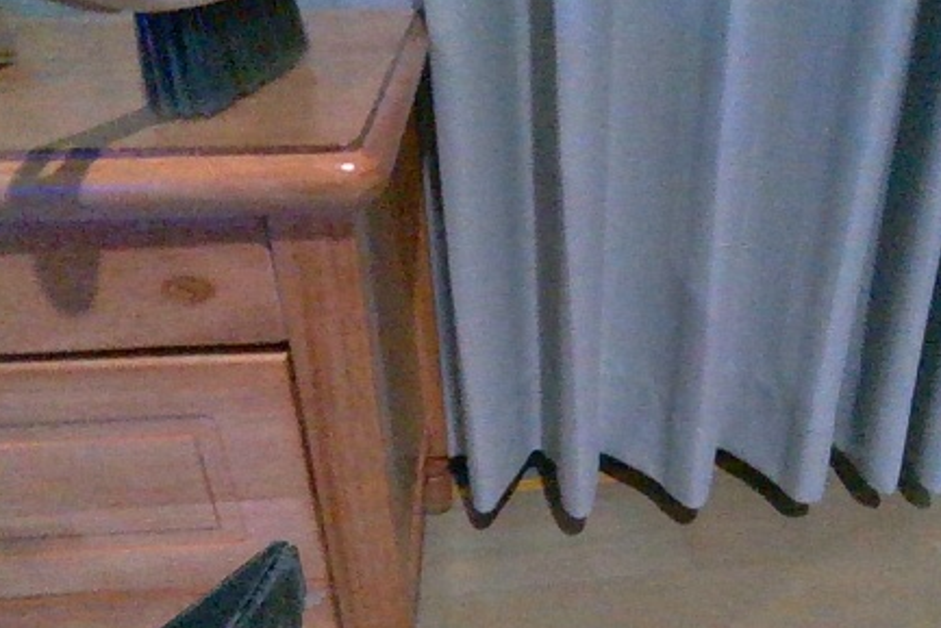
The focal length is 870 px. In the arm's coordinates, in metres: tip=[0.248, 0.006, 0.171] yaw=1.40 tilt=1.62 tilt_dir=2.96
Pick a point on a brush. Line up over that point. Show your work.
Brush: pixel (166, 14)
Spot straight below the gripper: below the picture
Error right in the picture ~ -0.207 m
Error up in the picture ~ 0.376 m
Picture right, in the arm's axes = (cos(yaw), sin(yaw)) = (cos(1.40), sin(1.40)) = (0.170, 0.985)
Picture up, in the arm's axes = (-sin(yaw), cos(yaw)) = (-0.985, 0.170)
Move = error right * picture right + error up * picture up = -0.207 * (0.170, 0.985) + 0.376 * (-0.985, 0.170) = (-0.406, -0.140) m
Goal = tip + move = (0.248, 0.006) + (-0.406, -0.140) = (-0.158, -0.134) m
Distance to move = sqrt((-0.406)**2 + (-0.140)**2) = 0.429 m
Lined up already (within 0.02 m)? 0.429 >= 0.02, so no
